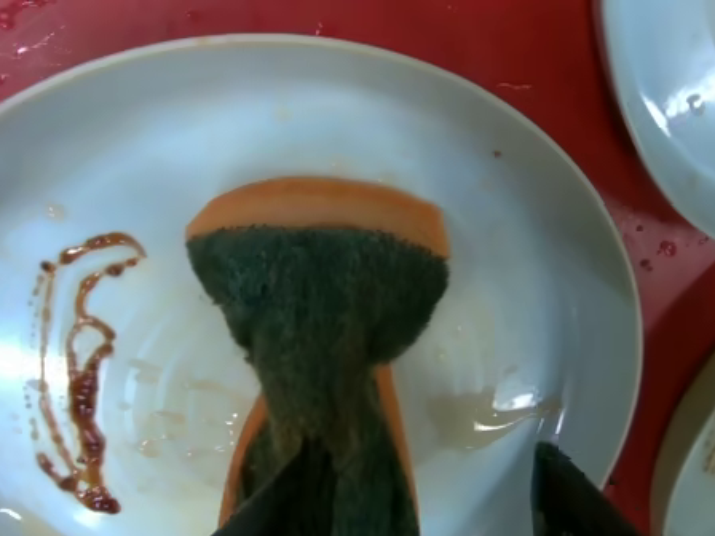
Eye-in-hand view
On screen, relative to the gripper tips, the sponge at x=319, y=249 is higher.
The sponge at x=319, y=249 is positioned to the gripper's left.
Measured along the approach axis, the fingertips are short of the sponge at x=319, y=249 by 1.9 cm.
